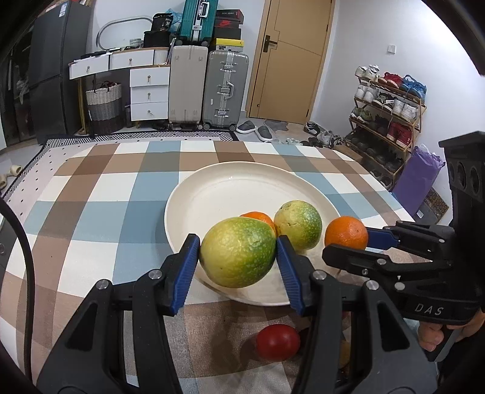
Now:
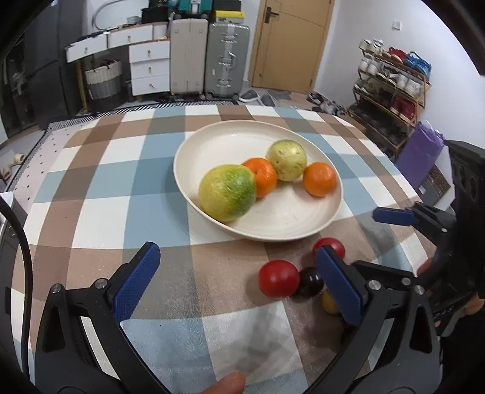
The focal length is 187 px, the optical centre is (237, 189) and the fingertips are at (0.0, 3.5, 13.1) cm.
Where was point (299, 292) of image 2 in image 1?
[299, 352]
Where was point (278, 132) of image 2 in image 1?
[277, 174]
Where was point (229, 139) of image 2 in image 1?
[226, 183]
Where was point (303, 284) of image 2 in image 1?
[302, 345]
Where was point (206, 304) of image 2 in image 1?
[201, 365]
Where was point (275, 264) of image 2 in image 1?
[275, 328]
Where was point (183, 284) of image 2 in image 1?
[175, 345]
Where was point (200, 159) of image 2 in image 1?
[193, 206]
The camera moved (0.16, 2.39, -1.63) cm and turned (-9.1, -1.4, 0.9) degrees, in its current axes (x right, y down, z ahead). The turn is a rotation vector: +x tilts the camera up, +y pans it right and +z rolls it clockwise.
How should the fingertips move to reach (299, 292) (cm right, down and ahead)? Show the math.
Same point in image 1: (299, 352)
Lens distortion: too large to triangulate
Depth ≈ 12.9 cm
Right of the camera ≈ 5.1 cm
Down from the camera ≈ 8.4 cm
From the fingertips = (right, down, depth) - fingertips = (5.1, 8.4, 12.9) - (0.0, 3.5, 13.1) = (5.1, 4.9, -0.2) cm
Between the fingers? no
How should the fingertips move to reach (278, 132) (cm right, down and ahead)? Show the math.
Same point in image 1: (277, 174)
Lens distortion: too large to triangulate
Depth ≈ 27.3 cm
Right of the camera ≈ 6.3 cm
Down from the camera ≈ -8.8 cm
From the fingertips = (right, down, depth) - fingertips = (6.3, -8.8, 27.3) - (0.0, 3.5, 13.1) = (6.3, -12.3, 14.2) cm
Between the fingers? no
